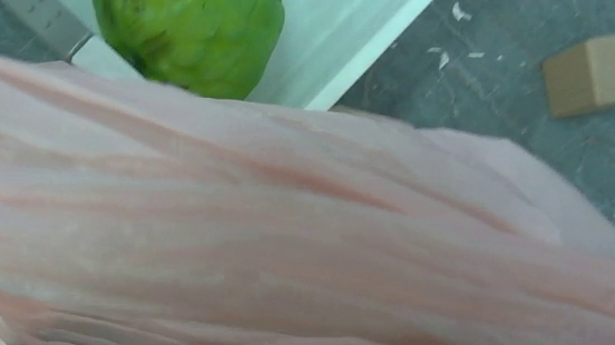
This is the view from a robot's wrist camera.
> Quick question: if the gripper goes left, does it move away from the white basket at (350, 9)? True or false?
True.
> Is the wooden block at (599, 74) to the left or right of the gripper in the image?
right
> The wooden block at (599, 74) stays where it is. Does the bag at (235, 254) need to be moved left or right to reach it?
right
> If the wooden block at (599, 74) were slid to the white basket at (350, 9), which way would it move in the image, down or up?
up
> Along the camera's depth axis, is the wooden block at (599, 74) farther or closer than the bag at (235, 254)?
farther
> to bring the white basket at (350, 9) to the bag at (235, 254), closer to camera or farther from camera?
closer
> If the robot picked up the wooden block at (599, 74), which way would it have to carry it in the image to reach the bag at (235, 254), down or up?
down
